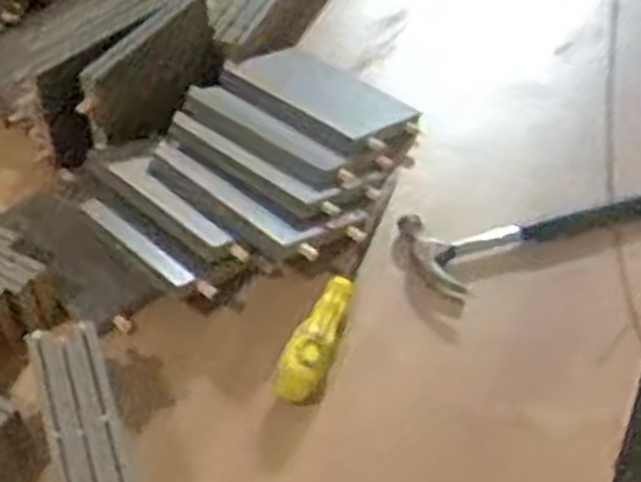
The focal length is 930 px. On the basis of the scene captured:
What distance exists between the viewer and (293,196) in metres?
0.75

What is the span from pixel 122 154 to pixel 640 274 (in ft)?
1.43

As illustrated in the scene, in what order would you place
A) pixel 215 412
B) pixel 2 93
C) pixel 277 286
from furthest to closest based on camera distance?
pixel 2 93, pixel 277 286, pixel 215 412

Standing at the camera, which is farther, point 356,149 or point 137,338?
point 356,149

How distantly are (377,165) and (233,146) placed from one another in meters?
0.13

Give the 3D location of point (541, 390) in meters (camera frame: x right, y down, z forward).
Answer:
(0.166, 0.113, 0.700)

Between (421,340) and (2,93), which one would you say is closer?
(421,340)

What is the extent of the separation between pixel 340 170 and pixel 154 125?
0.541 ft

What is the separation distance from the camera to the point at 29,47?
2.903 ft

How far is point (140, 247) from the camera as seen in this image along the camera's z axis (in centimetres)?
72.1

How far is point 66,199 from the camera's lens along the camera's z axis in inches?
30.59

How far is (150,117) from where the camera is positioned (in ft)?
2.61

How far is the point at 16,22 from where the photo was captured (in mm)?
894

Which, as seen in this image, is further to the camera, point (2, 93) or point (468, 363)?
point (2, 93)

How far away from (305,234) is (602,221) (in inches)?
10.08

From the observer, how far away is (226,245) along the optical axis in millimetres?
718

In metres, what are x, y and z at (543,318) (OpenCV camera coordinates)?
(0.175, 0.061, 0.732)

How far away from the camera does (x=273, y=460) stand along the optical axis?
665 millimetres

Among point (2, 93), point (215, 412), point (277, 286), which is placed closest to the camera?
point (215, 412)

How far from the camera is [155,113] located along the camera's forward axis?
0.80 m

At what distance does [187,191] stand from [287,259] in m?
0.10

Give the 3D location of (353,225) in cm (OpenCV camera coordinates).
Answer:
(2.7, -1.3, 77.2)

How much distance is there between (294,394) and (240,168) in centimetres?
20.7
